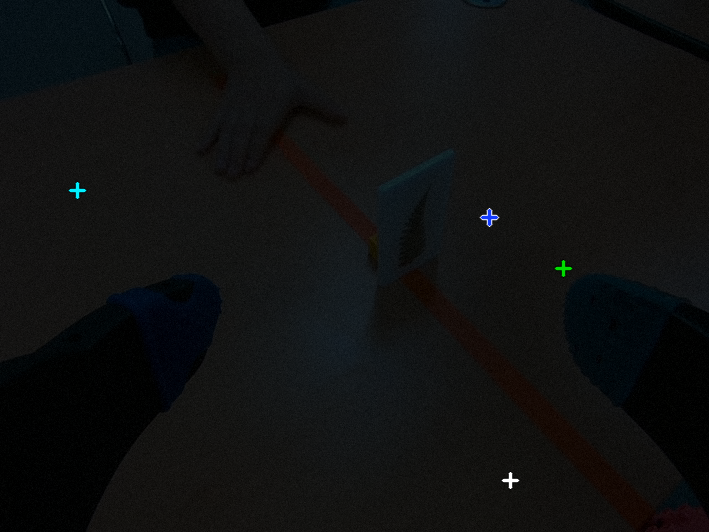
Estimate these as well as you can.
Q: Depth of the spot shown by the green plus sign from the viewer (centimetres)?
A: Its depth is about 37.9 cm.
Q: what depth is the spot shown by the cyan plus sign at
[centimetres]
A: I'd estimate 41.3 cm.
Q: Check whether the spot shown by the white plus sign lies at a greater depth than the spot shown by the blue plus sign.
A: No.
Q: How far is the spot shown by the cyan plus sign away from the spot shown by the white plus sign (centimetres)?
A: Estimated: 44.5 cm.
